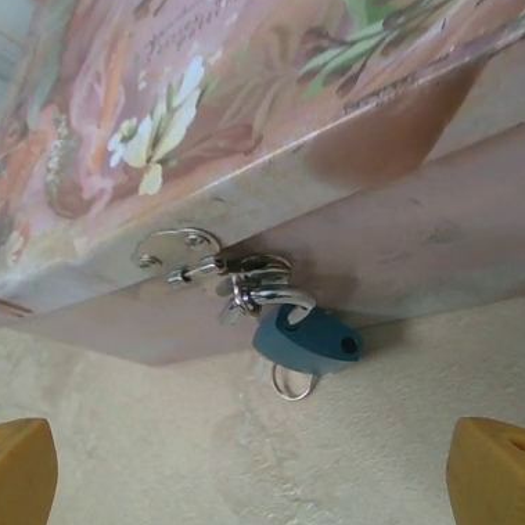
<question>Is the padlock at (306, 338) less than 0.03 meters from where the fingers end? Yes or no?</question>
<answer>No.</answer>
